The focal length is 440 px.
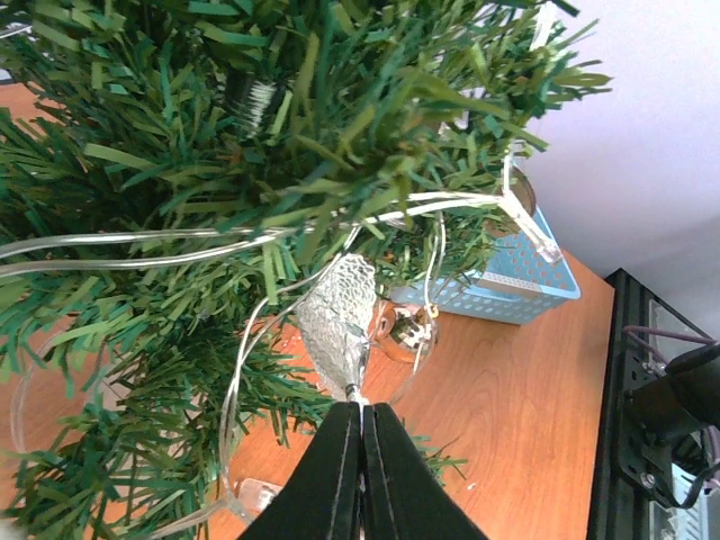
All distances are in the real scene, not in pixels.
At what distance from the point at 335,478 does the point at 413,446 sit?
1.5 cm

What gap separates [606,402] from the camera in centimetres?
52.2

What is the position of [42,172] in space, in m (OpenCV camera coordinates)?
(-0.091, -0.029, 0.126)

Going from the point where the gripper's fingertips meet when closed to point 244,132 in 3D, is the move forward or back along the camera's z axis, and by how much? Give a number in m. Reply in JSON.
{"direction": "forward", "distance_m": 0.023}

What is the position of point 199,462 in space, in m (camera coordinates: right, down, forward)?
(-0.055, 0.067, 0.153)

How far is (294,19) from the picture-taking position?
3.52 inches

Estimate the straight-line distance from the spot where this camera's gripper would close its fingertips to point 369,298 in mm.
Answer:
44

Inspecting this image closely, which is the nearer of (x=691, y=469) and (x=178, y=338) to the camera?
(x=178, y=338)

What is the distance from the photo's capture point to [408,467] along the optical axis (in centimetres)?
6.5

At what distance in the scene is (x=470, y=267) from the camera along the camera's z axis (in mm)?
221

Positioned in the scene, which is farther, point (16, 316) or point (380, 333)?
point (380, 333)

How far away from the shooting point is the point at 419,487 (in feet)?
0.20

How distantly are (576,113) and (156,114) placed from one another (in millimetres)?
726

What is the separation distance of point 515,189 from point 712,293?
2.445 feet

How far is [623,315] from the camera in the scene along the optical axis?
659 millimetres

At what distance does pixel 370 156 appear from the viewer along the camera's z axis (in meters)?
0.06

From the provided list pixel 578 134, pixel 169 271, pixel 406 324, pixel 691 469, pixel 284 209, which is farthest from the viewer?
pixel 578 134

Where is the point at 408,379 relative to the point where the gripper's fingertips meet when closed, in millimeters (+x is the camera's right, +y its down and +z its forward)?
(48, 68, 322)

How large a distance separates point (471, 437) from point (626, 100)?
54.9 cm

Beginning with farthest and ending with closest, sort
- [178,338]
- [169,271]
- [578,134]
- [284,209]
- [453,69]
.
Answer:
[578,134] → [178,338] → [169,271] → [453,69] → [284,209]

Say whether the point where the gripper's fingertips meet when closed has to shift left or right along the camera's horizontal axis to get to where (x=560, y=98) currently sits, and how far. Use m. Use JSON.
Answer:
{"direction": "right", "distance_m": 0.043}

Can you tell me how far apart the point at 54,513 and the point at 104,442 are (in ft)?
0.06

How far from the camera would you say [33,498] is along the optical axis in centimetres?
9.0

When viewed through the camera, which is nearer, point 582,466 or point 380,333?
point 380,333

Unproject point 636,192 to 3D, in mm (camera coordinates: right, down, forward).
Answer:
(443, -124, 690)

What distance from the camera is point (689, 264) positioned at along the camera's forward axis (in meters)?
0.70

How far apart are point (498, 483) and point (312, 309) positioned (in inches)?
13.69
